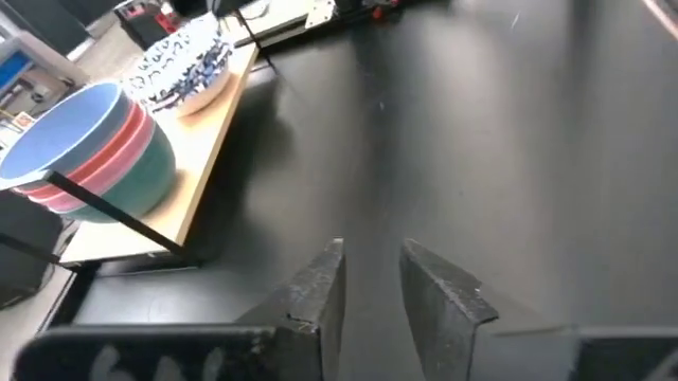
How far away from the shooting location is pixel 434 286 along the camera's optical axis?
0.07 metres

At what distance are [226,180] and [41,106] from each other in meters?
5.11

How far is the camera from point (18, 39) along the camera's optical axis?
387.2cm

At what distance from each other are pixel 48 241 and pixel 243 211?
8.318 ft

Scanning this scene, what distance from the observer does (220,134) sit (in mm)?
476

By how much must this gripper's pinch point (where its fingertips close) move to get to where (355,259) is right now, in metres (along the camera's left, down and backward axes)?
(-0.003, 0.044, -0.219)

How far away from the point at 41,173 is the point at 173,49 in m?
0.36

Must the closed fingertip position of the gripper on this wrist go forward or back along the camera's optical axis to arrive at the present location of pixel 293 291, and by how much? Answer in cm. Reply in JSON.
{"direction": "back", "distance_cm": 3.9}

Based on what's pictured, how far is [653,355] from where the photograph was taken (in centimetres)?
3.6

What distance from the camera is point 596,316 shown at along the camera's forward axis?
9.03 inches

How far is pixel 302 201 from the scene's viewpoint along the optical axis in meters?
0.40

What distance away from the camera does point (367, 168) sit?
15.32 inches

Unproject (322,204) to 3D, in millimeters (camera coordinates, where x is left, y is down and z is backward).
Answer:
(22, 12, -385)

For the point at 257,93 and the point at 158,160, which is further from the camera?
the point at 257,93

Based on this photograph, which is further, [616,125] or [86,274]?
[86,274]

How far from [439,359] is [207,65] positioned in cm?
50.7

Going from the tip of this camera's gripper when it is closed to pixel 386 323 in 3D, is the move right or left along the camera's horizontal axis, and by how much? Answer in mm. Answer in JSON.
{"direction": "right", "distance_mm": 26}

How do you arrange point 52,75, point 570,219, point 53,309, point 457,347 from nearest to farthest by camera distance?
point 457,347
point 570,219
point 53,309
point 52,75

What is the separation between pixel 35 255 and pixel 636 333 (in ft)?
1.86

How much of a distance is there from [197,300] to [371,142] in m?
0.27

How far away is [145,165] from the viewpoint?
0.38 metres

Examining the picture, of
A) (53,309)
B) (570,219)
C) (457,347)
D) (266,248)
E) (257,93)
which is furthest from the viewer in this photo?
(257,93)

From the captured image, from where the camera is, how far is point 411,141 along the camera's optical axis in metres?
0.39

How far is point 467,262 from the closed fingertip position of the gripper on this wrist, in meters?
0.20

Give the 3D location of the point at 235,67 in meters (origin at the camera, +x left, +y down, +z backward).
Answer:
(0.176, -0.211, -0.568)

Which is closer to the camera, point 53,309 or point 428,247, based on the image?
point 428,247

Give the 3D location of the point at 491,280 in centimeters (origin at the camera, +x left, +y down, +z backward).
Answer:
(-11.7, 6.9, -26.9)
